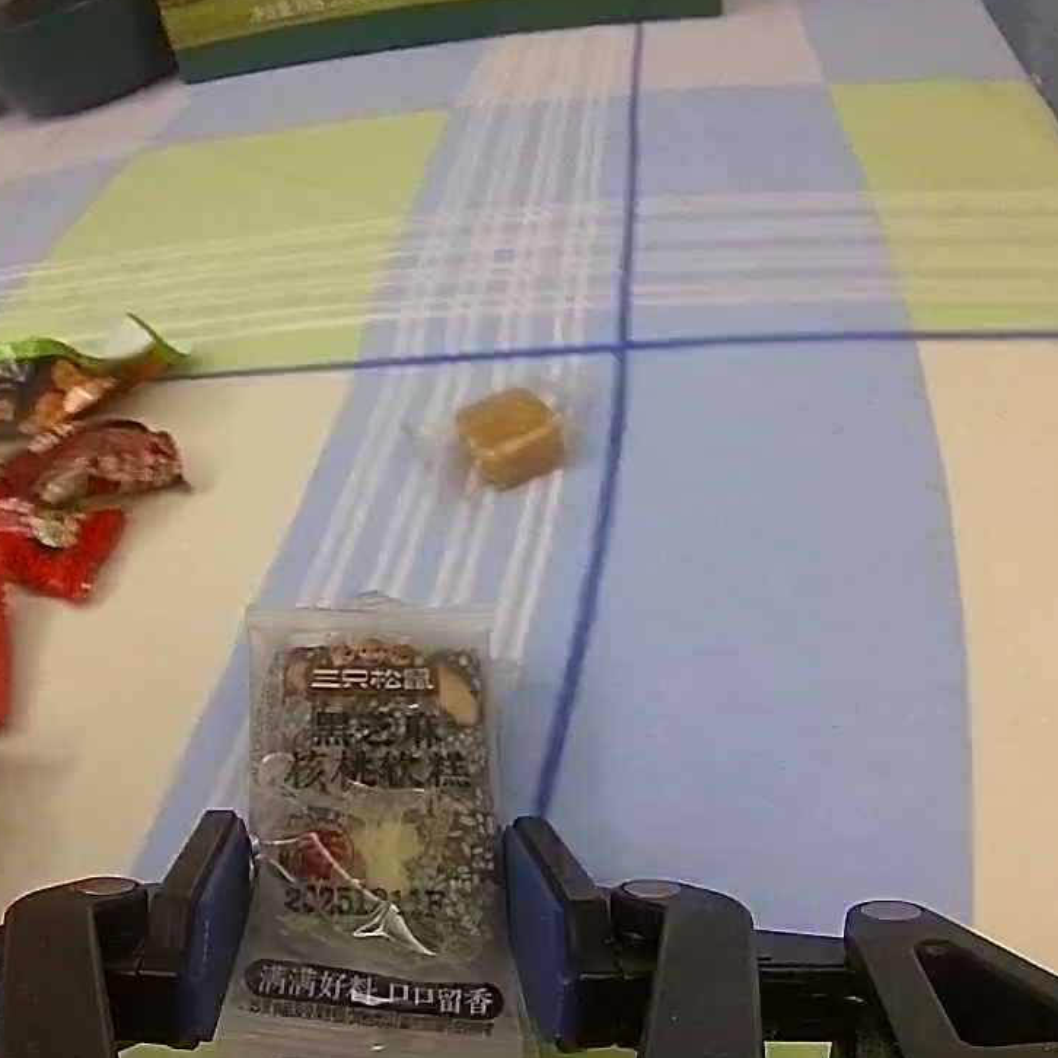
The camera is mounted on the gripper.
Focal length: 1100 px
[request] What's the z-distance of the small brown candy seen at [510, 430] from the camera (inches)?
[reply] 9.8
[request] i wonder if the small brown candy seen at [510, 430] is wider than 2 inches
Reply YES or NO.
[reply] NO.
